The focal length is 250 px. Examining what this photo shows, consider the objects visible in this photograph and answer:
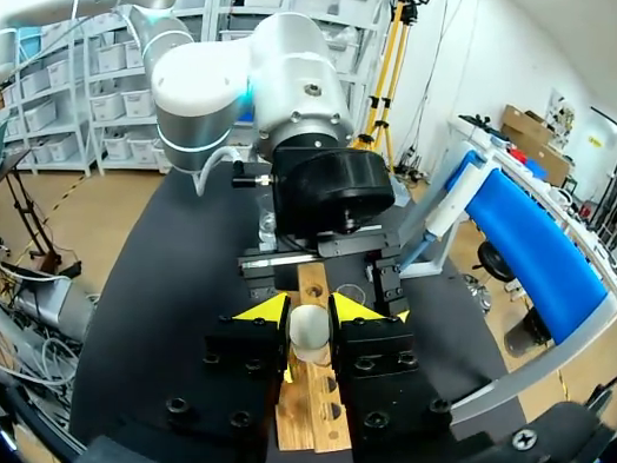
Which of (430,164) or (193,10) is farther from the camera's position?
(430,164)

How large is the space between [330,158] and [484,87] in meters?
3.173

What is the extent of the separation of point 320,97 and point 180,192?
483 mm

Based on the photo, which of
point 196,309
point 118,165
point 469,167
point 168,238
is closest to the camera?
point 469,167

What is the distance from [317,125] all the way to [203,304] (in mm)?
308

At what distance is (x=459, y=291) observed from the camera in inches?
16.82

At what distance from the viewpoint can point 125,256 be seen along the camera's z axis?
375 mm

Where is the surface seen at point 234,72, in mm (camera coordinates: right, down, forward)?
(-74, -154, 200)

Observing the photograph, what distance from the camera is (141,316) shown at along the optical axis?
0.304 m

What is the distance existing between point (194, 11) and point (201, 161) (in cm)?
167.1

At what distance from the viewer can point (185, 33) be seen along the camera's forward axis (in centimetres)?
27.8

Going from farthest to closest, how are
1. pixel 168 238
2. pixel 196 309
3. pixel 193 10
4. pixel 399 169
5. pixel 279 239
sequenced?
pixel 399 169 → pixel 193 10 → pixel 168 238 → pixel 196 309 → pixel 279 239

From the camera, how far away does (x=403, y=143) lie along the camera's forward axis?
95.40 inches

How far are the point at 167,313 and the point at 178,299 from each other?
0.031 m

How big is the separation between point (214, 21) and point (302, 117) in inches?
66.81

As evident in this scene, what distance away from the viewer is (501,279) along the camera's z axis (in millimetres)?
1056

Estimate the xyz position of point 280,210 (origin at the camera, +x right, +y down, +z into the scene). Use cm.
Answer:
(-1.9, -1.4, 16.5)

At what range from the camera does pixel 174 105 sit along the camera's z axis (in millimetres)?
186

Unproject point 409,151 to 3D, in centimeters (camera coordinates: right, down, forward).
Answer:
(108.7, -84.3, 241.6)

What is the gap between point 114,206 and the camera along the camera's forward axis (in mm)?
1506

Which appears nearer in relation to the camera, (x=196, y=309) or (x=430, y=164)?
(x=196, y=309)

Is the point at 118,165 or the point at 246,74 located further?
the point at 118,165

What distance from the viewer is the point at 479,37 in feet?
5.123
